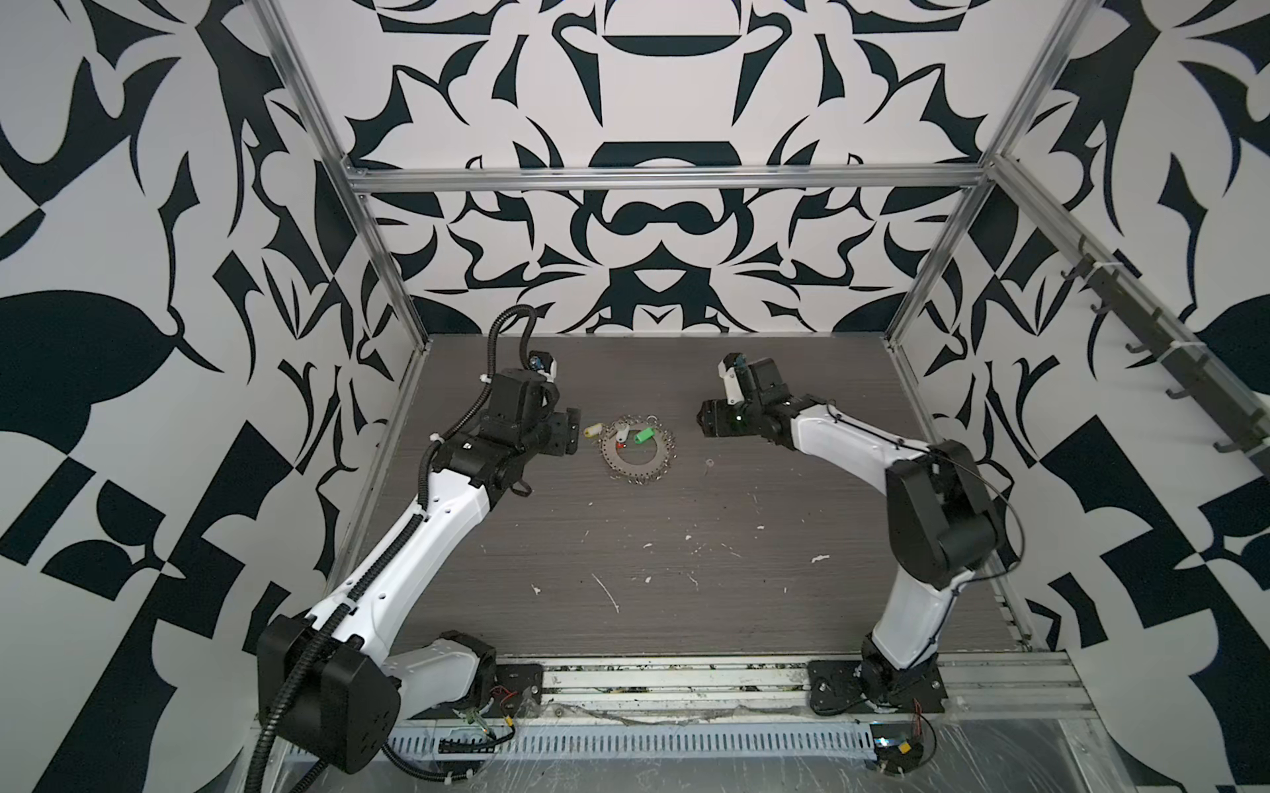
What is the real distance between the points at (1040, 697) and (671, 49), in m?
1.150
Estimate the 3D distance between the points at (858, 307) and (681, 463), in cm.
60.8
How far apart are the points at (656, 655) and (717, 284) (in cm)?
77.7
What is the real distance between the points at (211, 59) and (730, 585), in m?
1.080
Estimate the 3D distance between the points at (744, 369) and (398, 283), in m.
0.812
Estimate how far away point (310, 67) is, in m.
0.814
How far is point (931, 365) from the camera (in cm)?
114.3
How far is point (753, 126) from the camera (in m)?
0.888
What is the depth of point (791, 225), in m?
1.053
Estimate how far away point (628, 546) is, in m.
0.905
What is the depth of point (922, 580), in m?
0.520
